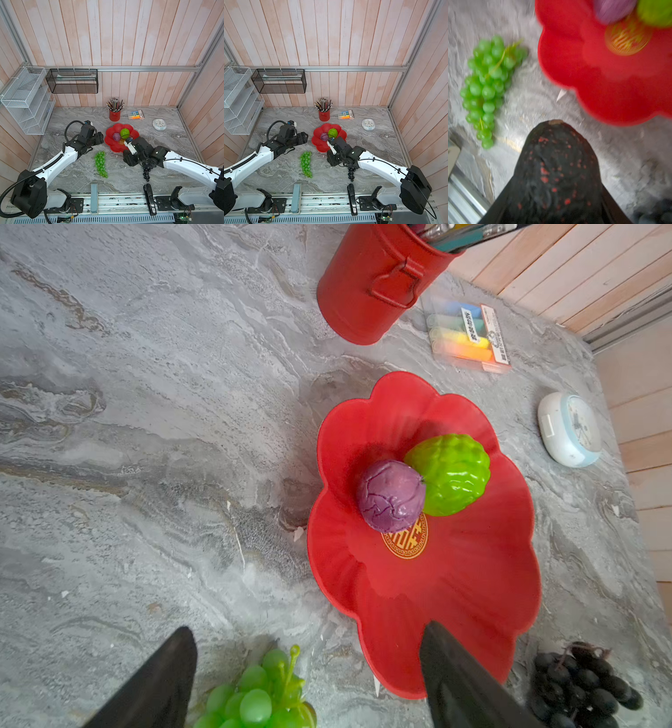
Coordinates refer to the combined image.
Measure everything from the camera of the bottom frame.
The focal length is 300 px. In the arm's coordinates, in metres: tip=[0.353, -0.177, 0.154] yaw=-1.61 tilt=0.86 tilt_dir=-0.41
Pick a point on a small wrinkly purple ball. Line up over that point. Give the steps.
Small wrinkly purple ball: at (390, 495)
Where the gripper would land: (228, 604)
Error right in the image ≈ 0.112 m
Error up in the image ≈ 0.075 m
Image right, in the arm's axes = (cos(yaw), sin(yaw)) = (cos(-1.61), sin(-1.61)) = (-0.039, -0.999)
Image up, in the arm's axes = (-sin(yaw), cos(yaw)) = (0.999, -0.039)
Move = error right × image right + error up × image up = 0.112 × (-0.039, -0.999) + 0.075 × (0.999, -0.039) = (0.071, -0.115) m
Target = tip + move = (0.353, -0.177) + (0.071, -0.115) = (0.424, -0.292) m
Length of the move = √(0.071² + (-0.115)²) = 0.135 m
Lined up before the move (within 0.02 m)? 0.135 ≥ 0.02, so no
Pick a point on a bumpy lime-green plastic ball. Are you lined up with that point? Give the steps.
Bumpy lime-green plastic ball: at (450, 472)
Where the gripper would land: (228, 604)
Error right in the image ≈ 0.167 m
Error up in the image ≈ 0.097 m
Image right, in the arm's axes = (cos(yaw), sin(yaw)) = (cos(-1.61), sin(-1.61)) = (-0.039, -0.999)
Image up, in the arm's axes = (-sin(yaw), cos(yaw)) = (0.999, -0.039)
Move = error right × image right + error up × image up = 0.167 × (-0.039, -0.999) + 0.097 × (0.999, -0.039) = (0.090, -0.171) m
Target = tip + move = (0.353, -0.177) + (0.090, -0.171) = (0.443, -0.348) m
Length of the move = √(0.090² + (-0.171)²) = 0.193 m
Lined up (within 0.02 m)? 0.193 ≥ 0.02, so no
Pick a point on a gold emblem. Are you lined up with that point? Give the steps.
Gold emblem: at (408, 543)
Where the gripper would land: (228, 604)
Error right in the image ≈ 0.169 m
Error up in the image ≈ 0.047 m
Image right, in the arm's axes = (cos(yaw), sin(yaw)) = (cos(-1.61), sin(-1.61)) = (-0.039, -0.999)
Image up, in the arm's axes = (-sin(yaw), cos(yaw)) = (0.999, -0.039)
Move = error right × image right + error up × image up = 0.169 × (-0.039, -0.999) + 0.047 × (0.999, -0.039) = (0.040, -0.171) m
Target = tip + move = (0.353, -0.177) + (0.040, -0.171) = (0.393, -0.348) m
Length of the move = √(0.040² + (-0.171)²) = 0.176 m
Lined up (within 0.02 m)? 0.176 ≥ 0.02, so no
